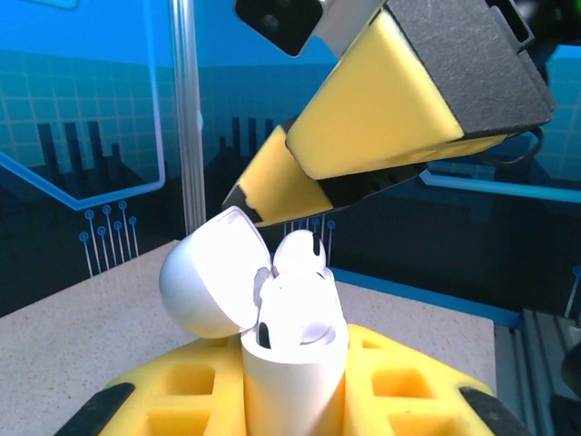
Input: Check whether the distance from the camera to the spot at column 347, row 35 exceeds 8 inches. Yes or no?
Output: No
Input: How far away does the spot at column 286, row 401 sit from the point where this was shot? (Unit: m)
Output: It's roughly 0.061 metres from the lens.
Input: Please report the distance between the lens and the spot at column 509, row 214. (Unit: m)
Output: The depth is 0.582 metres.
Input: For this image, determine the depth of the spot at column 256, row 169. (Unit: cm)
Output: 18.8 centimetres, roughly.
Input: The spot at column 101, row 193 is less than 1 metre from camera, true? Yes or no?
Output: Yes
